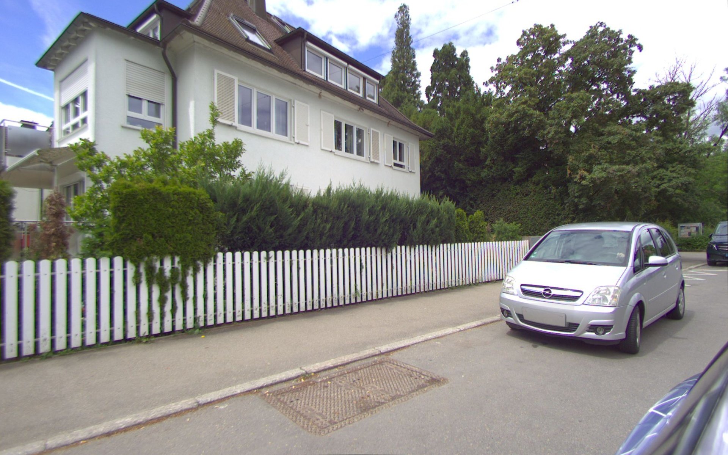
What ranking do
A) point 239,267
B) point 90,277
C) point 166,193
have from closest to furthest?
point 90,277 → point 166,193 → point 239,267

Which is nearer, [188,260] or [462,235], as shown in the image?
[188,260]

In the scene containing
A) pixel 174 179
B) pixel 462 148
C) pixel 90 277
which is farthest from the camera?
pixel 462 148

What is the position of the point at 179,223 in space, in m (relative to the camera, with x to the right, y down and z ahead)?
(-2.47, 0.01, 5.19)

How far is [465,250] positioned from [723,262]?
14057 mm

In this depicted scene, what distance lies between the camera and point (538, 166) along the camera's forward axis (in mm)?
20029

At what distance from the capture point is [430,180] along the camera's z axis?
2395 cm

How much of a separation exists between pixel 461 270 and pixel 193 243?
635cm

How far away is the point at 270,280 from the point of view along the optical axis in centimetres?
609

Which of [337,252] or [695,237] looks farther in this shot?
[695,237]

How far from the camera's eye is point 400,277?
26.1 feet

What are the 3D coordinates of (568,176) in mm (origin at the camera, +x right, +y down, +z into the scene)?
(9664, -2085, 17398)

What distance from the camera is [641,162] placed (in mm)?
15042

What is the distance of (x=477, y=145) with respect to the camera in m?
20.2

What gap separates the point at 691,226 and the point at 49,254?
112 ft

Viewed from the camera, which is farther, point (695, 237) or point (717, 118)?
point (717, 118)

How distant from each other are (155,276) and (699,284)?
12409 mm

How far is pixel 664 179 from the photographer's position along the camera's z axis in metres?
25.5

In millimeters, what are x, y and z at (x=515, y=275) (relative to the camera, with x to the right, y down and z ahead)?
(2239, 724, 5395)

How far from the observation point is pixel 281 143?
12.6m

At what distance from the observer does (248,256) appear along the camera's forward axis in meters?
5.84

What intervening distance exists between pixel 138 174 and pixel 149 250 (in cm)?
131

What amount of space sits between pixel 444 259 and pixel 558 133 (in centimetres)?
1102
